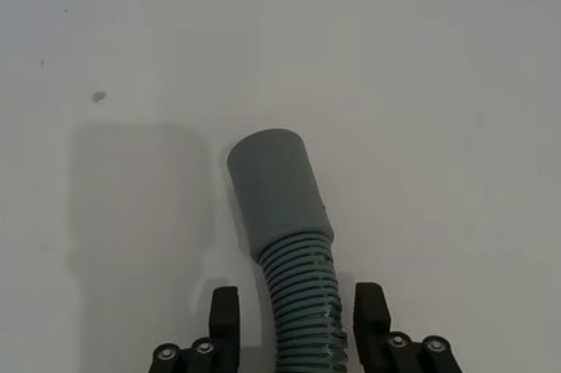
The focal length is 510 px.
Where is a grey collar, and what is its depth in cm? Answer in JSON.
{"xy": [276, 192], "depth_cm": 16.0}
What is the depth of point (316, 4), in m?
0.200
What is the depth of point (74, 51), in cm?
18.1
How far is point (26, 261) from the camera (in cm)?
15.5
